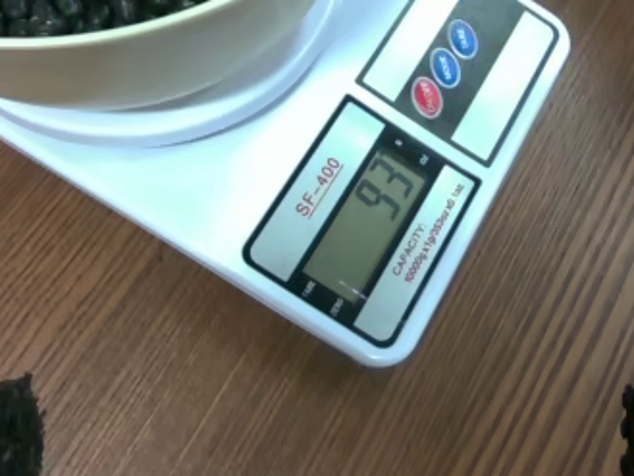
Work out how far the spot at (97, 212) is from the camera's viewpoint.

approximately 22.4 cm

